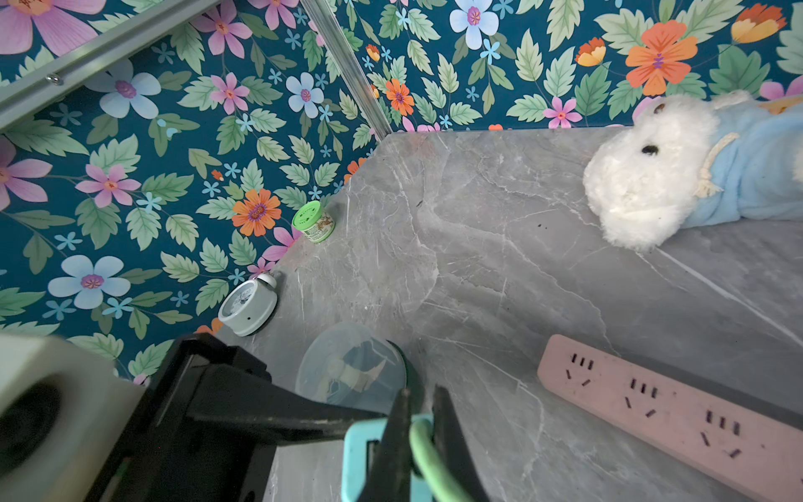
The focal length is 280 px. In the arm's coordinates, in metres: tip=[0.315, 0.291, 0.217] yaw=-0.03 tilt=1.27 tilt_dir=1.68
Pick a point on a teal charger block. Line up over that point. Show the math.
Teal charger block: at (364, 436)
Where the gripper would land: (522, 486)
Error right in the image ~ -0.019 m
Error up in the image ~ -0.008 m (measured parallel to the ground, though from here the point appears above the landing spot)
Image right, in the arm's axes = (cos(yaw), sin(yaw)) = (cos(-0.03), sin(-0.03)) = (1.000, -0.030)
Image up, in the arm's axes = (-sin(yaw), cos(yaw)) = (0.030, 1.000)
Move = error right * image right + error up * image up = -0.019 * (1.000, -0.030) + (-0.008) * (0.030, 1.000) = (-0.019, -0.007) m
Target = tip + move = (0.315, 0.291) + (-0.019, -0.007) = (0.296, 0.284) m
Length of the move = sqrt((-0.019)**2 + (-0.007)**2) = 0.02025 m
Lined up to begin with (within 0.02 m)? 0.02025 >= 0.02, so no
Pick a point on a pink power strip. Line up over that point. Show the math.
Pink power strip: at (745, 448)
Where the gripper would land: (522, 486)
Error right in the image ~ 0.142 m
Error up in the image ~ 0.008 m
Image right, in the arm's axes = (cos(yaw), sin(yaw)) = (cos(-0.03), sin(-0.03)) = (1.000, -0.030)
Image up, in the arm's axes = (-sin(yaw), cos(yaw)) = (0.030, 1.000)
Move = error right * image right + error up * image up = 0.142 * (1.000, -0.030) + 0.008 * (0.030, 1.000) = (0.142, 0.004) m
Target = tip + move = (0.315, 0.291) + (0.142, 0.004) = (0.457, 0.295) m
Length of the move = sqrt(0.142**2 + 0.004**2) = 0.142 m
Lined up to begin with (within 0.02 m)? 0.142 >= 0.02, so no
